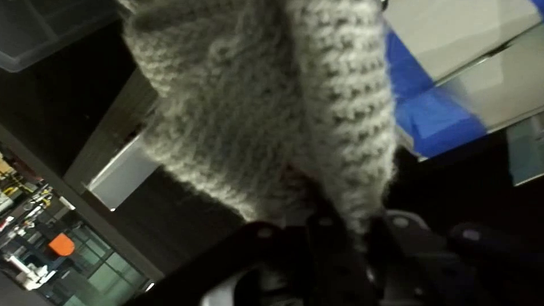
The surface at (x=366, y=150) is at a depth of 130 millimetres.
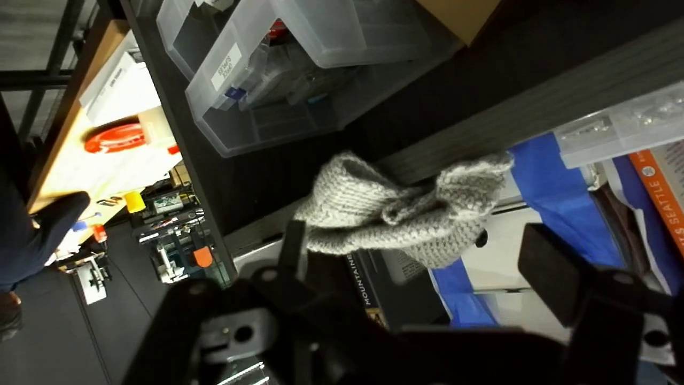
The surface at (x=21, y=25) is at a depth of 1917 millimetres.
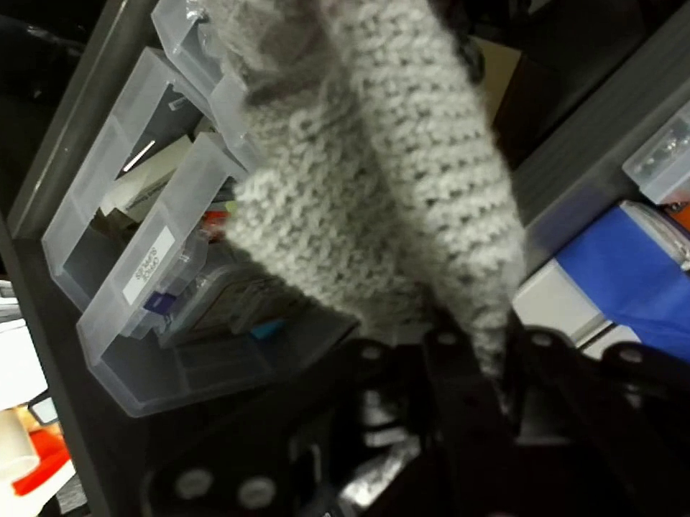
The surface at (x=117, y=187) is at a depth of 590 millimetres.
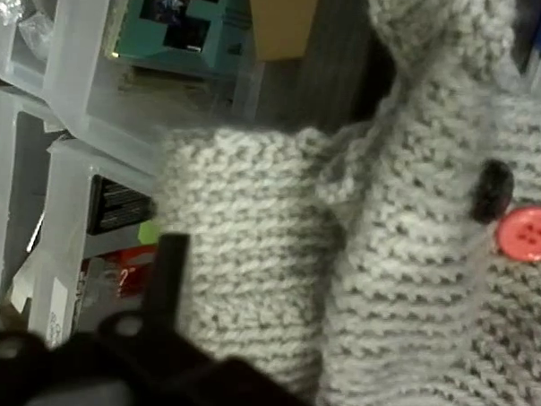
The surface at (x=45, y=287) is at a depth of 439 millimetres.
